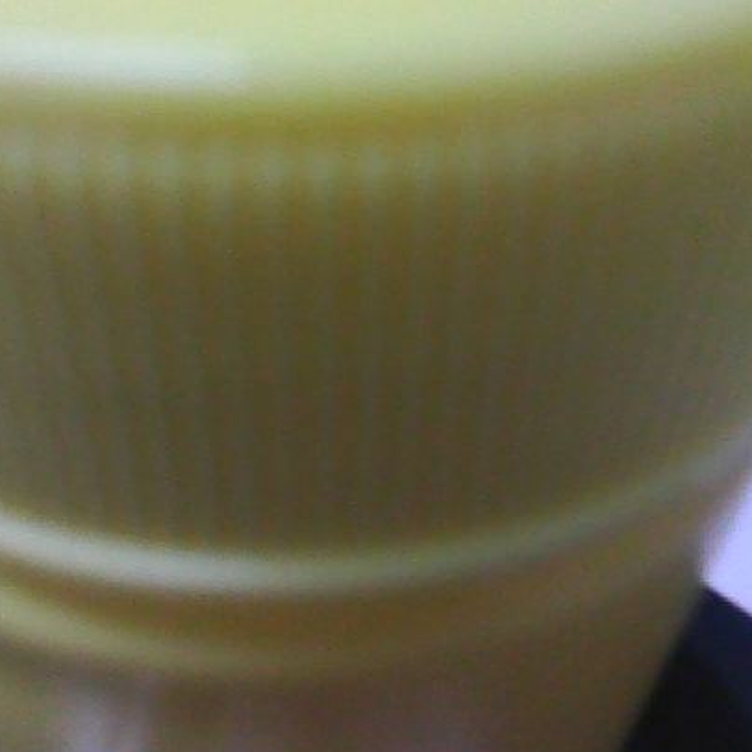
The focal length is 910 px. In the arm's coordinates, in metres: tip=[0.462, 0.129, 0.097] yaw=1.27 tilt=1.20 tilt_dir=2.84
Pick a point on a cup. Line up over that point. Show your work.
Cup: at (280, 347)
Going straight down, the gripper lands at: (301, 590)
Gap right in the picture ≈ -0.003 m
Gap up in the picture ≈ 0.029 m
Picture right, in the arm's axes = (cos(yaw), sin(yaw)) = (cos(1.27), sin(1.27)) = (0.296, 0.955)
Picture up, in the arm's axes = (-sin(yaw), cos(yaw)) = (-0.955, 0.296)
Move = gap right * picture right + gap up * picture up = -0.003 * (0.296, 0.955) + 0.029 * (-0.955, 0.296) = (-0.029, 0.006) m
Target = tip + move = (0.462, 0.129) + (-0.029, 0.006) = (0.433, 0.135) m
Length of the move = sqrt((-0.029)^2 + 0.006^2) = 0.030 m
Lined up already (within 0.02 m)? 0.030 >= 0.02, so no
